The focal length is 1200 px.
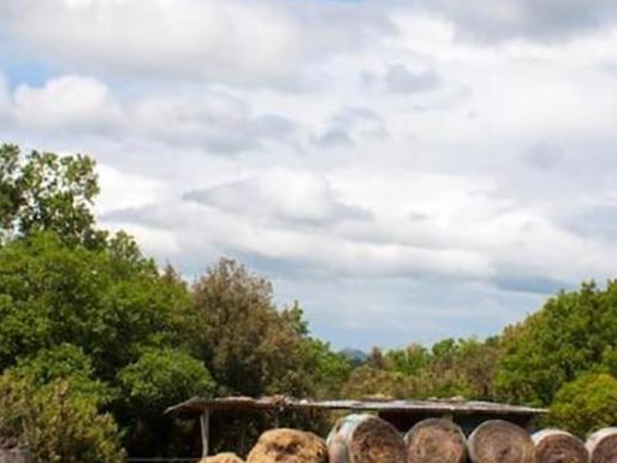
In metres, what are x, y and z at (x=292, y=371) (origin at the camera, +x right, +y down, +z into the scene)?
(-0.68, 6.21, 53.07)

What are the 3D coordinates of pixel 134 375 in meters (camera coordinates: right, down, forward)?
(-6.19, 5.15, 42.73)

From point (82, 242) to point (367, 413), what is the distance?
20.1 metres

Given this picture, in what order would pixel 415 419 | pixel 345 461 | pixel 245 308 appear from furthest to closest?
pixel 245 308 > pixel 415 419 > pixel 345 461

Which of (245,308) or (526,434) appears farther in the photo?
(245,308)

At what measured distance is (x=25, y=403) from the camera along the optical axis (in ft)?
44.5

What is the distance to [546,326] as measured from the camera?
209 feet

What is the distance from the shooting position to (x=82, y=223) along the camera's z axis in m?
56.6

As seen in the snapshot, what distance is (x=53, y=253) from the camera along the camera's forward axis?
43875 millimetres

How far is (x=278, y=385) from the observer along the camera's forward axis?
52701 millimetres

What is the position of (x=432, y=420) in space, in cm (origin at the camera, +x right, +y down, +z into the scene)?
(412, 628, 3949)

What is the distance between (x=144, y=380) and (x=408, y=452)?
10177mm

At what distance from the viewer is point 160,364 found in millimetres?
43012

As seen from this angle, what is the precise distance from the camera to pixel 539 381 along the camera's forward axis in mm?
62177

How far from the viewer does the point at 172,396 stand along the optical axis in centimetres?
4350

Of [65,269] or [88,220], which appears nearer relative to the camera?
[65,269]

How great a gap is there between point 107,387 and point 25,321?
369 cm

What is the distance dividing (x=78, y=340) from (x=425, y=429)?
1288 cm

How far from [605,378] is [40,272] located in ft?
75.0

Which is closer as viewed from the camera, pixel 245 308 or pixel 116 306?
pixel 116 306

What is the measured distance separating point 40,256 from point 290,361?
13639 mm

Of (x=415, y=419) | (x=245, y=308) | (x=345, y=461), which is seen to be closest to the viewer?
(x=345, y=461)

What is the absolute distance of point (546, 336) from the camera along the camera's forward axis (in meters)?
63.1
